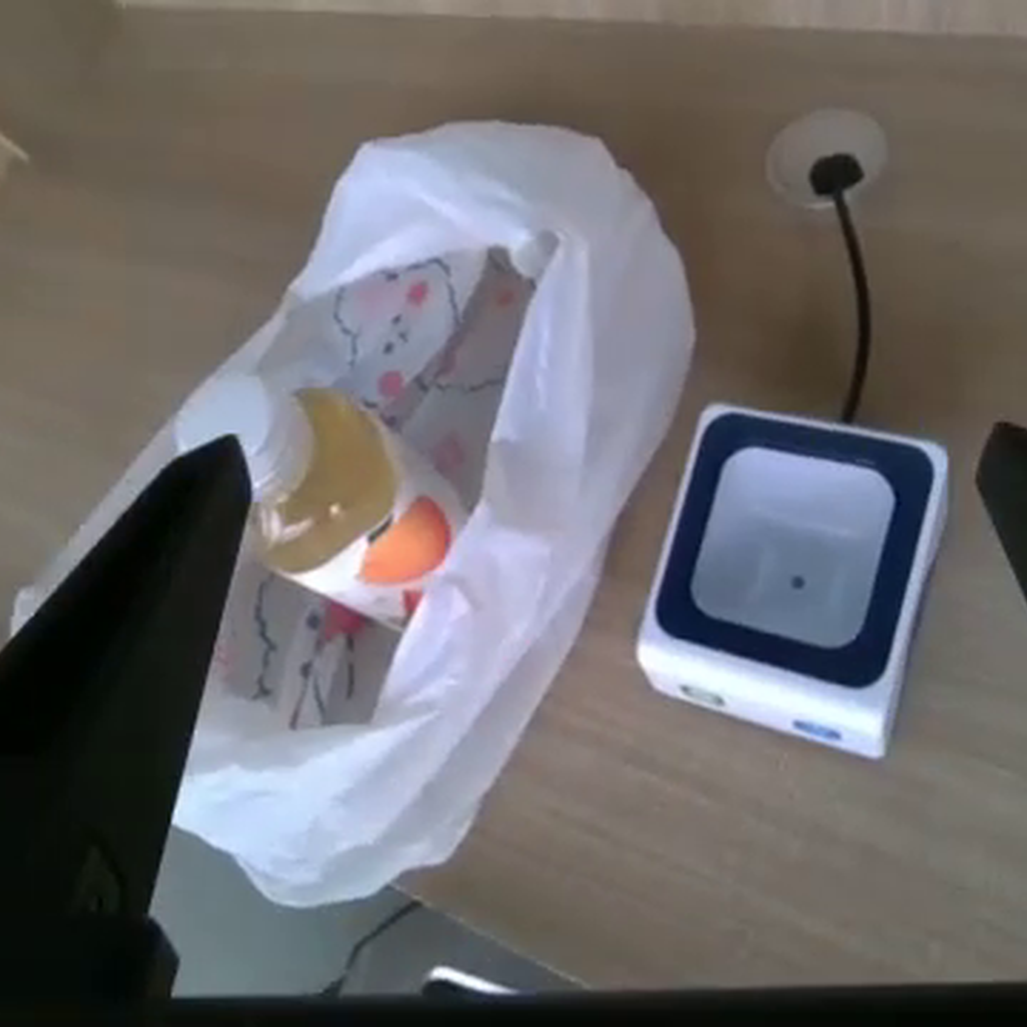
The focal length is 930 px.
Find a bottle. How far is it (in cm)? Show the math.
Position in the image: (355, 509)
Edges: (277, 571), (363, 410)
Span in the image = √((363 − 277)² + (571 − 410)²) = 183 px
Physical span ≈ 6.4 cm
Distance = focal length × physical span ÷ span in the image = 930 × 6.4 ÷ 183 = 32.5 cm
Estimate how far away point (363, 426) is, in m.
0.330
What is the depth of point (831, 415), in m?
0.413
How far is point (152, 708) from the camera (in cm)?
8.8
